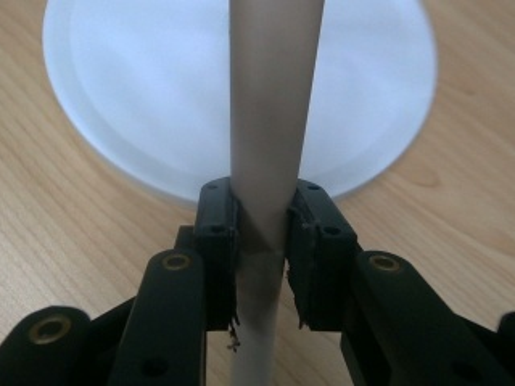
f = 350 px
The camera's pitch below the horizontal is 68 degrees.
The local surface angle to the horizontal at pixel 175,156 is 4 degrees.
